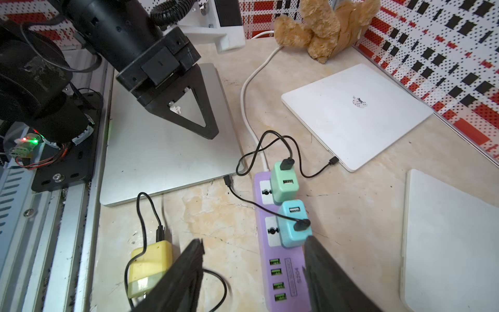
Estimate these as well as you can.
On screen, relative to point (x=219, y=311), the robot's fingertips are higher.
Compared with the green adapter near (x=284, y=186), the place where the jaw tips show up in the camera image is lower.
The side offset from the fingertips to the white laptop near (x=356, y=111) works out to 23 cm right.
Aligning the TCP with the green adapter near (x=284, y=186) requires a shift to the right.
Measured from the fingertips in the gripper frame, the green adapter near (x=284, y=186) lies 4 cm right, 4 cm down and 11 cm forward.
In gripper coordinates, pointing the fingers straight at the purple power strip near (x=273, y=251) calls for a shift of 3 cm right and 11 cm down.
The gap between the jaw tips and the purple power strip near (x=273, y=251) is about 13 cm.
